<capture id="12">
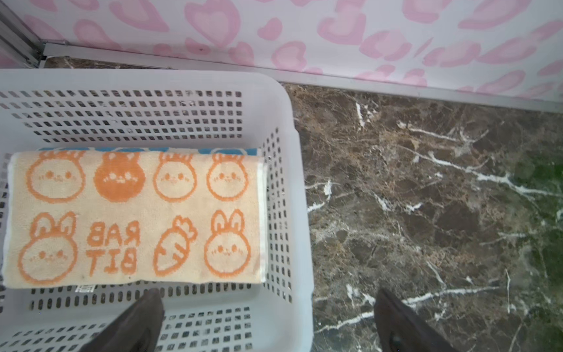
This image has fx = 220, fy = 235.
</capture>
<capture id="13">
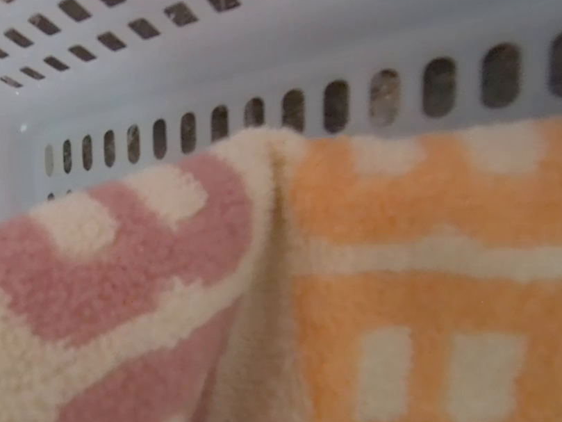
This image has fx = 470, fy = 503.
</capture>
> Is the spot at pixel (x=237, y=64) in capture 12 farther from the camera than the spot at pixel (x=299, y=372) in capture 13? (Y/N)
Y
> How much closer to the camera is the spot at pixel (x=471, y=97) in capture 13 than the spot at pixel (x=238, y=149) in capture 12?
0.155 metres
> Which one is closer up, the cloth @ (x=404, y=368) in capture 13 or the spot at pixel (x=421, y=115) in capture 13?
the cloth @ (x=404, y=368) in capture 13
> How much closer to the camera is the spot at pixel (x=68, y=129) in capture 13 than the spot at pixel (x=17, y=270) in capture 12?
0.048 metres
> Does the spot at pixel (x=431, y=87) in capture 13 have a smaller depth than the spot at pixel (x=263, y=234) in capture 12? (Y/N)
Y
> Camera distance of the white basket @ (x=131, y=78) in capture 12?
about 0.208 metres
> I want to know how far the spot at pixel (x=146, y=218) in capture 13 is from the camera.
about 0.065 metres
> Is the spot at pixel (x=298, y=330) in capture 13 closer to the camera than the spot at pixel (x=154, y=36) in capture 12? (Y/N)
Y
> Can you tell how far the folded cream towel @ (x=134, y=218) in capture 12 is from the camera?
about 0.229 metres
